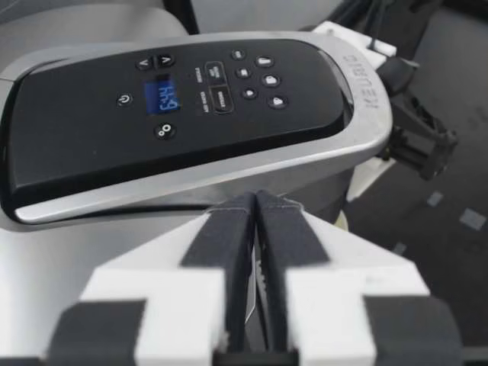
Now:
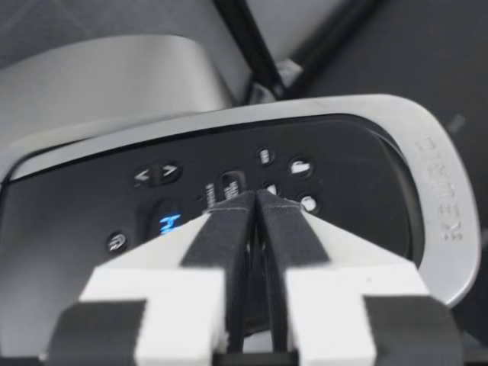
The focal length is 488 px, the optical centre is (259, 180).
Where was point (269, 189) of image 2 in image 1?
[242, 71]
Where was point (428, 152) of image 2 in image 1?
[353, 62]
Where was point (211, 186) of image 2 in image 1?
[199, 68]
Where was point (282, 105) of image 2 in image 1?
[248, 33]
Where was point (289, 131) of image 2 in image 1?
[255, 43]
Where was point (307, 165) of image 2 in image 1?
[270, 60]
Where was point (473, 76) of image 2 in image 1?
hidden
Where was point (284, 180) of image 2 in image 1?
[253, 67]
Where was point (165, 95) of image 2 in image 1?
[157, 37]
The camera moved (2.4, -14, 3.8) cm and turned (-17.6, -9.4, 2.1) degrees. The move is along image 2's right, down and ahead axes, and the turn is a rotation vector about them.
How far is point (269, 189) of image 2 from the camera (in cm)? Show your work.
Same point in image 1: (242, 71)
Lens distortion: small
Corrected for the turn = (242, 71) rotated by (17.6, 9.4, -2.1) degrees = (319, -107)
Parallax in y = -107 - 189 = -296 px
Pixels from centre = -107 - 180 = -287 px
Depth = (focal length * move down - pixels from centre * move ahead) / parallax = (488 * (-14) - (-287) * 3.8) / (-296) = (-6832 - (-1090.6)) / (-296) = -5741.4 / (-296) = 19.4 cm
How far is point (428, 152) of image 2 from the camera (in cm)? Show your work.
Same point in image 1: (353, 62)
Lens distortion: small
Corrected for the turn = (353, 62) rotated by (17.6, 9.4, -2.1) degrees = (452, -133)
Parallax in y = -133 - 152 = -285 px
Pixels from centre = -133 - 180 = -313 px
Depth = (focal length * move down - pixels from centre * move ahead) / parallax = (488 * (-14) - (-313) * 3.8) / (-285) = (-6832 - (-1189.4)) / (-285) = -5642.6 / (-285) = 19.8 cm
